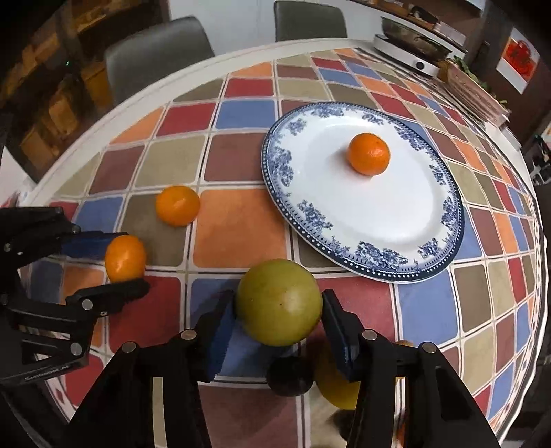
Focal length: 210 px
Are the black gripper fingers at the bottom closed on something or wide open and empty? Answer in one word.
Closed
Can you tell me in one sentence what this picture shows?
Black robot grippers are handling fruit on a table with a colourful checkered pattern, where a blue-rimmed white plate holds a single orange fruit.
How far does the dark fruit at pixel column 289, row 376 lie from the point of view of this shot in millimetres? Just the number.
100
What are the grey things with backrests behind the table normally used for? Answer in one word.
Sitting
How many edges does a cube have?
Twelve edges
